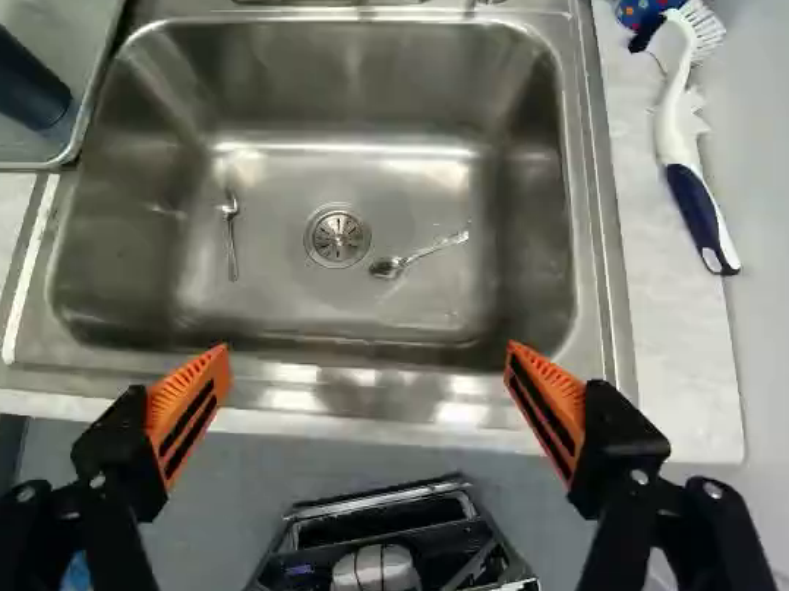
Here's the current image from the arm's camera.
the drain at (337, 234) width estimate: 10.9 centimetres
